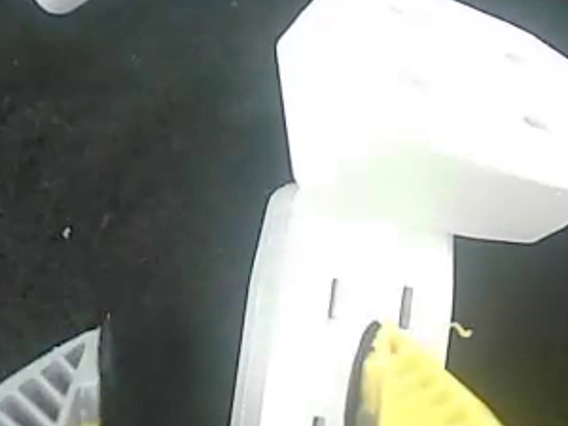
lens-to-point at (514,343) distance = 16.8 centimeters
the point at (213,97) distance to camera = 15.4 centimeters
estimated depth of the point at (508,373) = 16.7 centimeters
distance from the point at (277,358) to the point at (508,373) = 5.6 centimeters
